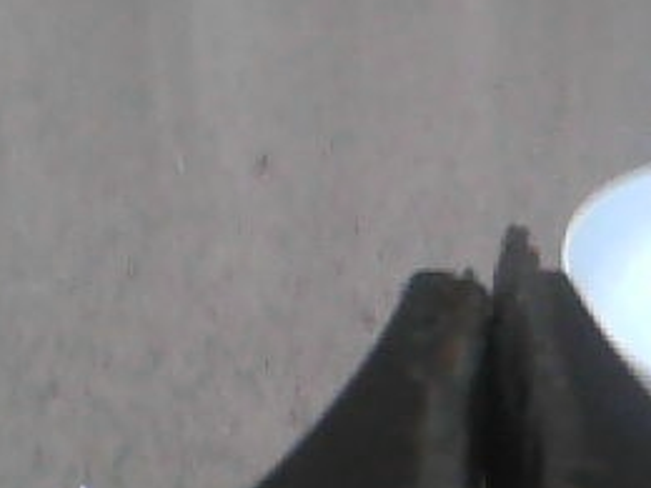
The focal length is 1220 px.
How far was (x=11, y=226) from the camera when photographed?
0.429 meters

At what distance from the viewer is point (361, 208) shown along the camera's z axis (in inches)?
17.08

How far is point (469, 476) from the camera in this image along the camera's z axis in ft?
0.287

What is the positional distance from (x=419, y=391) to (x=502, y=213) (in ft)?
1.100

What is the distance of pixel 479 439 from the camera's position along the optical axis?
0.101 m

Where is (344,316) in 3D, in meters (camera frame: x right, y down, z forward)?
(0.006, 0.021, 0.364)

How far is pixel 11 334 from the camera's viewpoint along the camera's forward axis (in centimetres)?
36.2

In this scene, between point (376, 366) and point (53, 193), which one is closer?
point (376, 366)

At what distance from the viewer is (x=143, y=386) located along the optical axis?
0.335 meters

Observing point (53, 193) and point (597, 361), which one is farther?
point (53, 193)

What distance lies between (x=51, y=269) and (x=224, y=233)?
0.054m

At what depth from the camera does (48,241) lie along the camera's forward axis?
418mm

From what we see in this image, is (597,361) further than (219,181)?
No

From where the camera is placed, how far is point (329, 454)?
87mm

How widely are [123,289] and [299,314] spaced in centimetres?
5.6

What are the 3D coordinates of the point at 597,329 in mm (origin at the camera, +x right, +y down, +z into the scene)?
(24, 8, 107)

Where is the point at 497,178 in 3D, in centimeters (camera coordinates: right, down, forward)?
(6.3, -2.4, 45.5)

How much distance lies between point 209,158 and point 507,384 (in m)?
0.382

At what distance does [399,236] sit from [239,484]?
5.36 inches

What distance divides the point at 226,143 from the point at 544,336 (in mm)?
399

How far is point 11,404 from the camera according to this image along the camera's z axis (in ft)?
1.084
